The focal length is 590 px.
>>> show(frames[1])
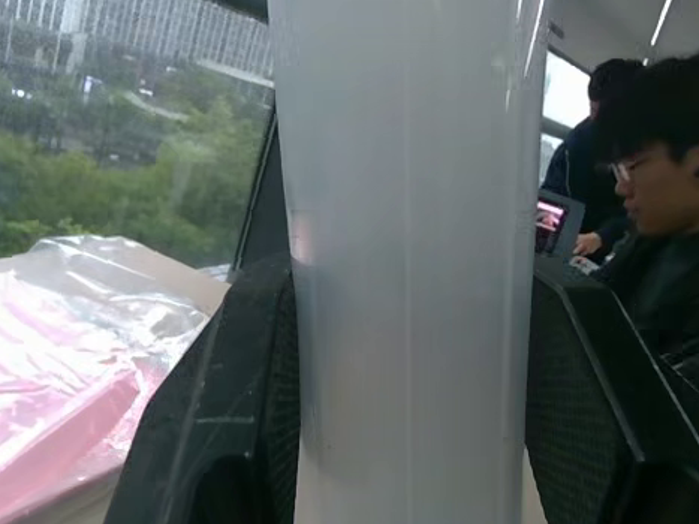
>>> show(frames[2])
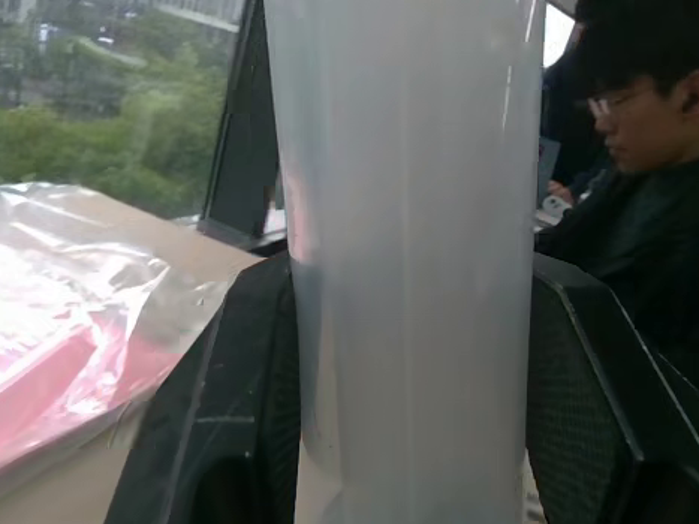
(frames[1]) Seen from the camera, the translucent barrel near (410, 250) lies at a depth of 7.3 cm.
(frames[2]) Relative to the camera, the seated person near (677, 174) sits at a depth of 85.8 cm.
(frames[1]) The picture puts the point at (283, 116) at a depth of 7.6 cm.
